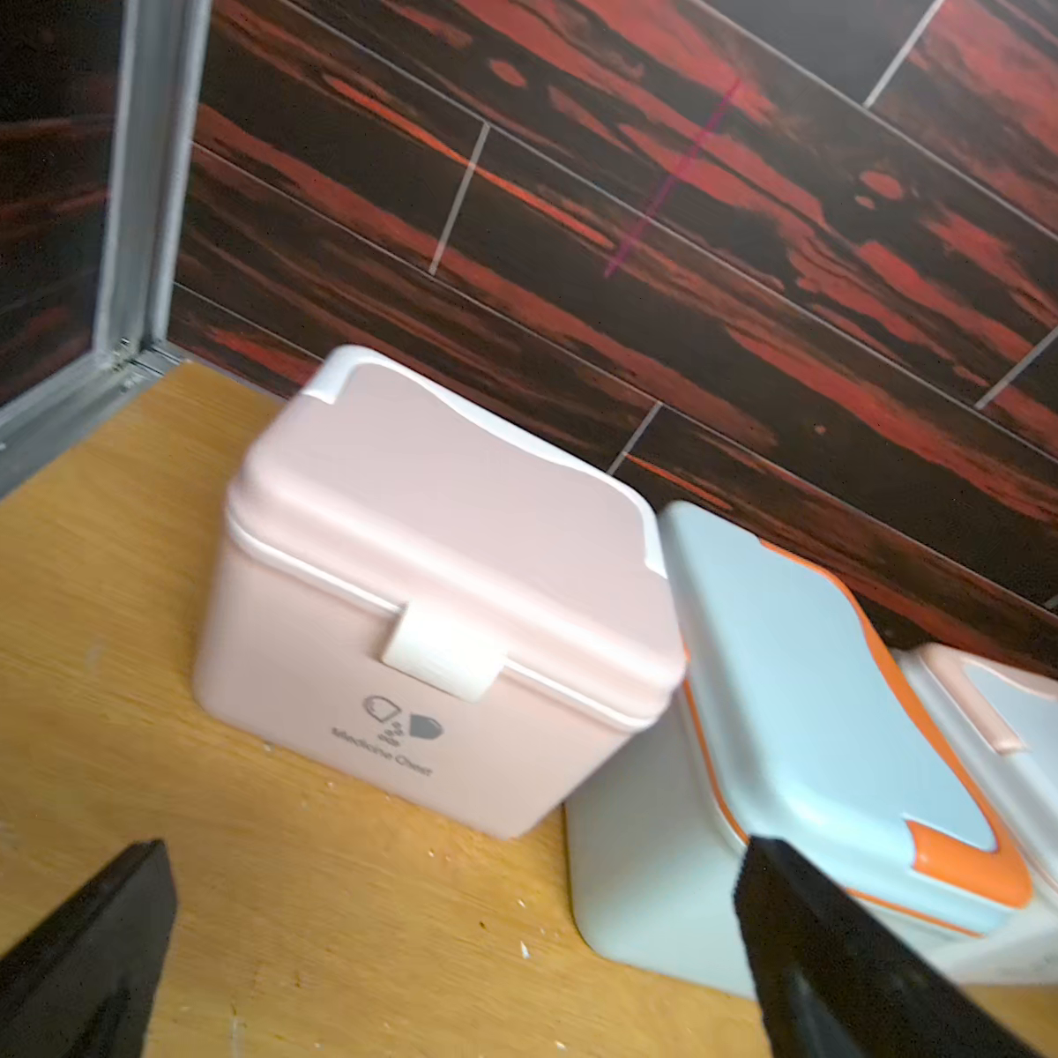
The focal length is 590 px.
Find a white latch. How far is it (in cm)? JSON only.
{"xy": [437, 648], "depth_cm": 24.6}
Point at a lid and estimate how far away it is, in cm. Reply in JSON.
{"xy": [838, 773], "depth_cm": 25.0}
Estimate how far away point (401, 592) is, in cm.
24.4
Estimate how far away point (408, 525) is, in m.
0.245
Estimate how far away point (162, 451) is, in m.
0.453
